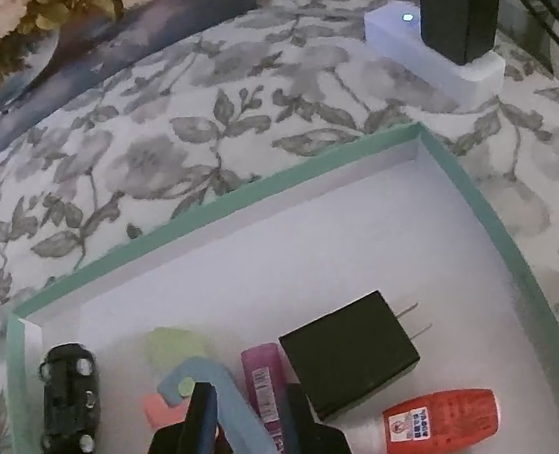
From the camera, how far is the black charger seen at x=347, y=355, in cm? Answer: About 15.6 cm from the camera.
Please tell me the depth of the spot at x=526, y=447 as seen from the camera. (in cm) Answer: Its depth is about 13.7 cm.
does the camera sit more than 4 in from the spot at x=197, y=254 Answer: Yes.
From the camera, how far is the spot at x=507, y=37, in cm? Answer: Roughly 28.9 cm from the viewpoint.
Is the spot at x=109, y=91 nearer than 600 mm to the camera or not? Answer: Yes.
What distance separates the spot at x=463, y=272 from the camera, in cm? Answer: 19.1 cm from the camera.
